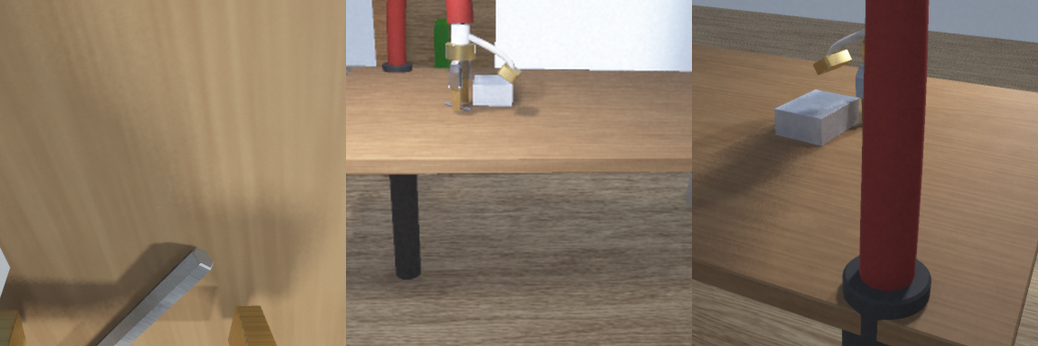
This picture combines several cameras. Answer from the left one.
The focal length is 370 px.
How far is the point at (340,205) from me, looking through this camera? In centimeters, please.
roughly 11 centimeters
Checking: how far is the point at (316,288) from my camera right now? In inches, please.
roughly 5 inches
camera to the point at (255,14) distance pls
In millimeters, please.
roughly 76 millimeters
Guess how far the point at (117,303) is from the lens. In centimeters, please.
roughly 12 centimeters
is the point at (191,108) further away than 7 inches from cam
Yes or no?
no
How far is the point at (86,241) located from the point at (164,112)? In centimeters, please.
roughly 4 centimeters
